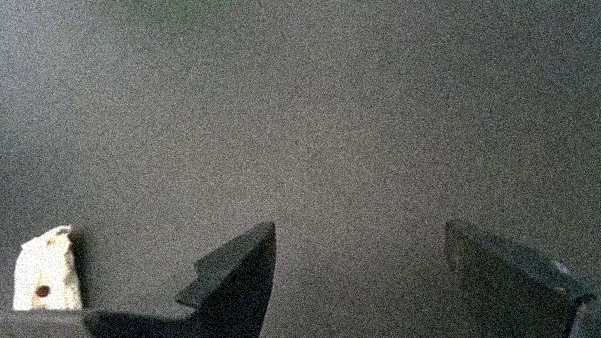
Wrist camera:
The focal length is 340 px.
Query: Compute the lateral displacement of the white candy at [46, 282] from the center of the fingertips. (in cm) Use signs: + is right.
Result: -12.8
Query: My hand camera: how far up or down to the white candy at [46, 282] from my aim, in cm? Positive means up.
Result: -3.3
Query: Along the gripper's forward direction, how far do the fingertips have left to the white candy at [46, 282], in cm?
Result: 2.1
